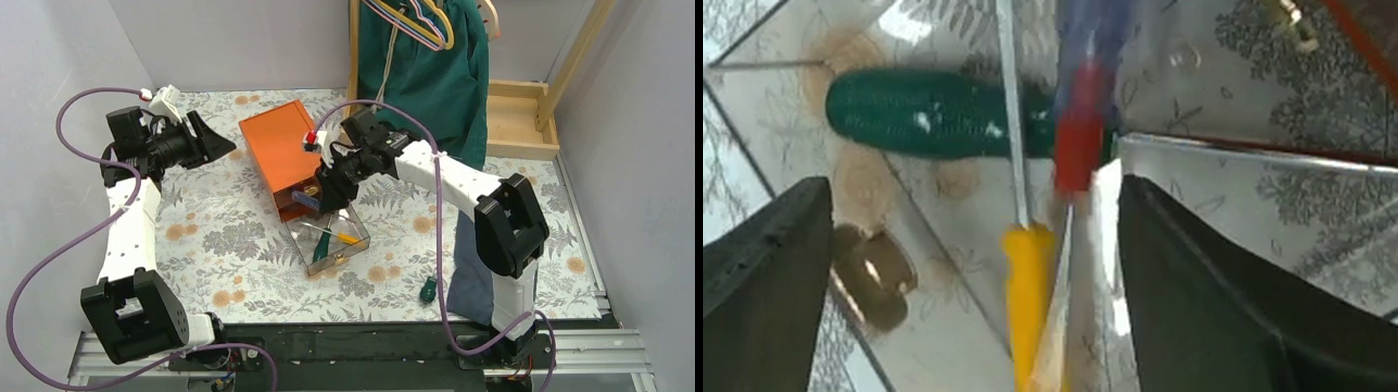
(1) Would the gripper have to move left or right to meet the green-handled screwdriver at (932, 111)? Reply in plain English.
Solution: Looks like left.
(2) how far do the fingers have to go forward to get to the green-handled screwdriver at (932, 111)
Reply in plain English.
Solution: Roughly 0.077 metres ahead of the tips.
